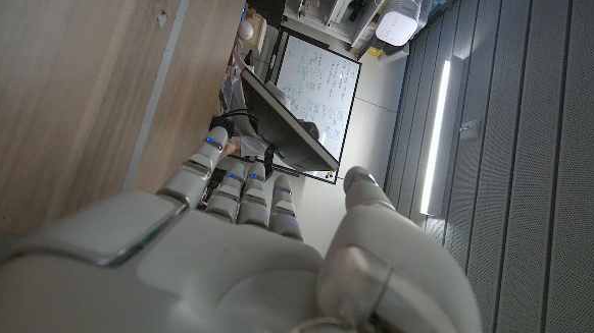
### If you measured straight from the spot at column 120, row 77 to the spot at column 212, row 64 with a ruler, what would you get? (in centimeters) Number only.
25.3

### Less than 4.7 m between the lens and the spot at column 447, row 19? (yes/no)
yes

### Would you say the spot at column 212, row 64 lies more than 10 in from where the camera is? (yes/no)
yes

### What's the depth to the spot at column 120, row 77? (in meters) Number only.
0.195

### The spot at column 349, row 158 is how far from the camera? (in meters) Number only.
2.440

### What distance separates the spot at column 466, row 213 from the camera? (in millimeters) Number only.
1497

